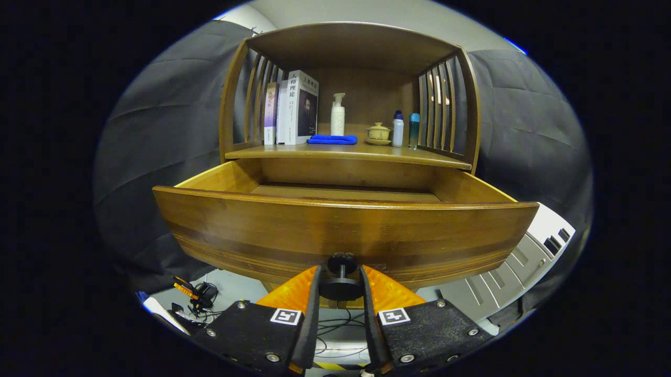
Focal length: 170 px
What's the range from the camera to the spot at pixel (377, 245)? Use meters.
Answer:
0.125 m or so.
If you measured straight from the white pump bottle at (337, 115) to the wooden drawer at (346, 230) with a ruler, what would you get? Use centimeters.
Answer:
~48.4 cm
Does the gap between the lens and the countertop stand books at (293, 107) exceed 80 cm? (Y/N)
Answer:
N
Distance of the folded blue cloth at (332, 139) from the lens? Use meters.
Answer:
0.479 m from the camera.
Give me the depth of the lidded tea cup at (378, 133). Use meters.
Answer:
It's roughly 0.486 m from the lens.
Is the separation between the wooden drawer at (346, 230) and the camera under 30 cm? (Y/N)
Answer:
Y
